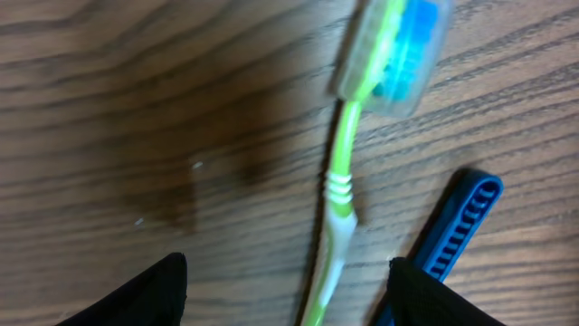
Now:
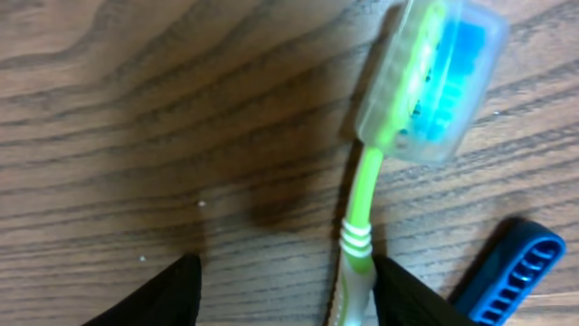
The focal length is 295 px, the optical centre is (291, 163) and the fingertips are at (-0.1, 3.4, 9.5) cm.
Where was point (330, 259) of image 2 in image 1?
[315, 212]
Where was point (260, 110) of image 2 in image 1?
[253, 75]
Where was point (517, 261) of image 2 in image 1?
[468, 199]
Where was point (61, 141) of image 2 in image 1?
[58, 107]
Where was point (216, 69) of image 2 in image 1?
[213, 38]
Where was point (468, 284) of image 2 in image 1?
[430, 229]
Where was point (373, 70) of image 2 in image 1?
[350, 40]
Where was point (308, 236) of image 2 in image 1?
[295, 192]
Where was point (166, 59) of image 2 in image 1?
[166, 28]
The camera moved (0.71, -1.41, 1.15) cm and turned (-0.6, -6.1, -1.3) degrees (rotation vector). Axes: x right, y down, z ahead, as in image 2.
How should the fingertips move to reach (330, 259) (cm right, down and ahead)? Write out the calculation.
Match in image 1: (315, 212)
Lens distortion: small
With the camera's turn undone = (315, 212) rotated by (0.6, 6.1, 1.3) degrees = (346, 210)
Disparity in y = 210 - 259 = -49 px
Pixels from centre = 210 - 163 = 47 px
Depth = (focal length × move down - pixels from centre × move ahead) / disparity = (295 × (-1.41) - 47 × 1.15) / (-49) = (-415.95 - 54.05) / (-49) = -470 / (-49) = 9.6 cm
Right of the camera = (x - centre x) × depth / focal length = (330 - 291) × 9.6 / 295 = 1.3 cm
Down from the camera = (y - centre y) × depth / focal length = (259 - 163) × 9.6 / 295 = 3.1 cm
Offset = (right, down, depth) - fingertips = (1.3, 3.1, 9.6) - (-0.1, 3.4, 9.5) = (1.4, -0.3, 0.1) cm
Between the fingers? yes
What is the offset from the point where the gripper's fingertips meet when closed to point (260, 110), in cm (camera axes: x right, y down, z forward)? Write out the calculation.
Match in image 1: (253, 75)
Lens distortion: small
With the camera's turn undone = (253, 75) rotated by (0.6, 6.1, 1.3) degrees = (287, 72)
Disparity in y = 72 - 110 = -38 px
Pixels from centre = 72 - 163 = -91 px
Depth = (focal length × move down - pixels from centre × move ahead) / disparity = (295 × (-1.41) - (-91) × 1.15) / (-38) = (-415.95 - (-104.65)) / (-38) = -311.3 / (-38) = 8.2 cm
Right of the camera = (x - centre x) × depth / focal length = (260 - 291) × 8.2 / 295 = -0.9 cm
Down from the camera = (y - centre y) × depth / focal length = (110 - 163) × 8.2 / 295 = -1.5 cm
Offset = (right, down, depth) - fingertips = (-0.9, -1.5, 8.2) - (-0.1, 3.4, 9.5) = (-0.8, -4.9, -1.3) cm
Between the fingers? no
